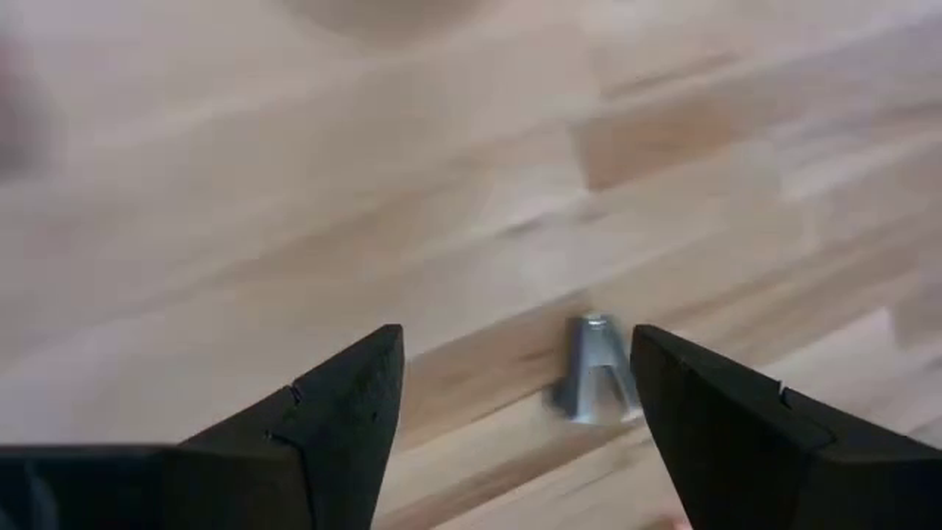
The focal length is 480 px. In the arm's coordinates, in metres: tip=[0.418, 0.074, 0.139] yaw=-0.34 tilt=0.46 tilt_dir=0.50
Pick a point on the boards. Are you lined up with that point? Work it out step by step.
Boards: at (427, 221)
Where the gripper would land: (414, 306)
Error right in the picture ≈ 0.007 m
Error up in the picture ≈ 0.041 m
Picture right, in the arm's axes = (cos(yaw), sin(yaw)) = (cos(-0.34), sin(-0.34)) = (0.943, -0.333)
Picture up, in the arm's axes = (-sin(yaw), cos(yaw)) = (0.333, 0.943)
Move = error right · picture right + error up · picture up = 0.007 · (0.943, -0.333) + 0.041 · (0.333, 0.943) = (0.020, 0.036) m
Target = tip + move = (0.418, 0.074) + (0.020, 0.036) = (0.438, 0.110) m
Distance to move = √(0.020² + 0.036²) = 0.041 m
Lined up (within 0.02 m)? 0.041 ≥ 0.02, so no
